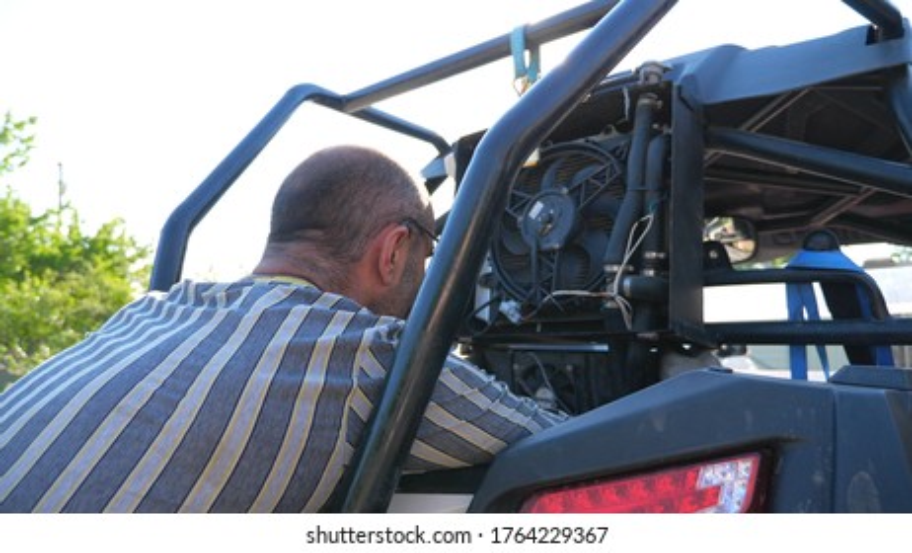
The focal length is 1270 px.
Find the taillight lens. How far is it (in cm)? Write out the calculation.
Position in the image: (660, 490)
Edge pixels: (522, 508), (757, 480)
Span in the image = sqrt((757 - 522)^2 + (508 - 480)^2) = 237 px
Actual span ≈ 21.0 cm
Depth = focal length * actual span / span in the image = 1270 * 21.0 / 237 = 112.5 cm
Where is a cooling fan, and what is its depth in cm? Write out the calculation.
Position in the image: (559, 222)
Edge pixels: (520, 301), (599, 143)
Span in the image = sqrt((599 - 520)^2 + (301 - 143)^2) = 177 px
Actual span ≈ 25.6 cm
Depth = focal length * actual span / span in the image = 1270 * 25.6 / 177 = 183.7 cm
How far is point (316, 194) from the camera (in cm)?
148.9
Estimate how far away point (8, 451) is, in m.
1.28
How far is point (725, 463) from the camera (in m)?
1.12
